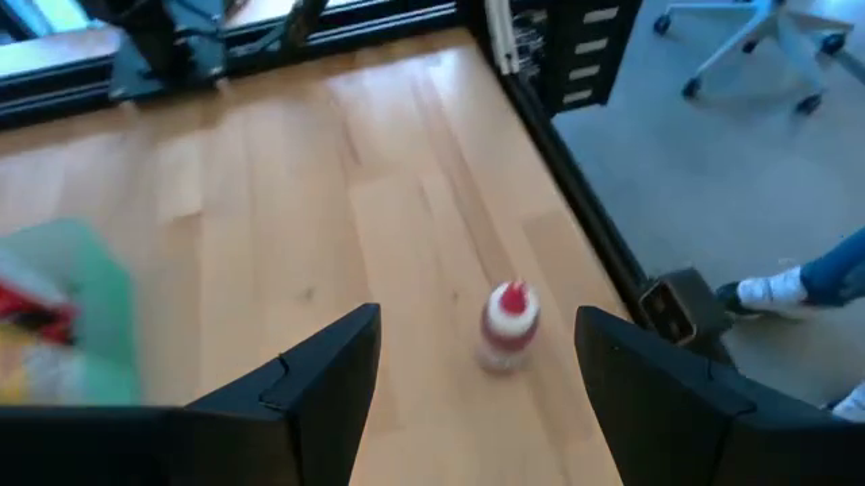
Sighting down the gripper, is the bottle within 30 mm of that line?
no

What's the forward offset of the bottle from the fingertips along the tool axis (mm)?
121

